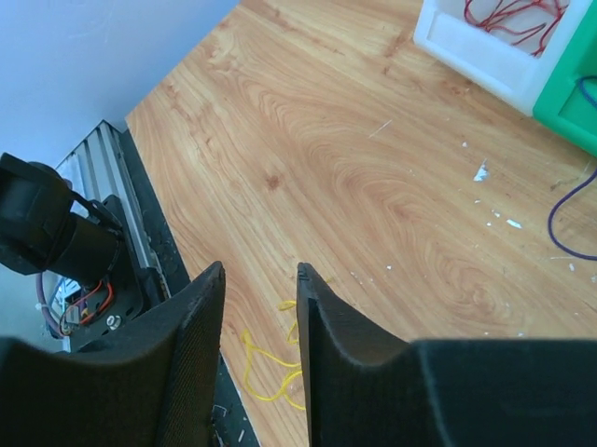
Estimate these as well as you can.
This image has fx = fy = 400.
how far the white bin at pixel (492, 56) from the green bin at pixel (595, 121)
I need it in centimetres.
7.8 cm

Identify whichever of the green bin at pixel (595, 121) and the white bin at pixel (492, 56) lies farther from the camera.
the white bin

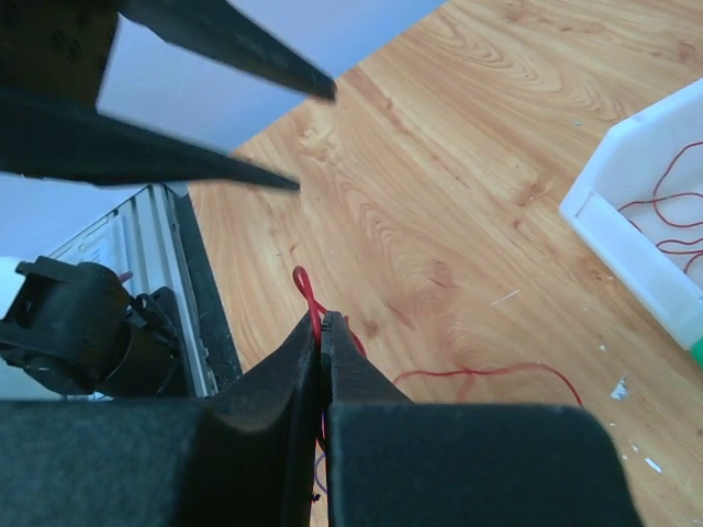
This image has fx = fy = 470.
how far the spot at (29, 116) from the spot at (357, 31)
I need it in centimetres.
56.7 cm

Identify whichever of the spot at (423, 137) and the spot at (357, 31) lies farther from the camera.
the spot at (357, 31)

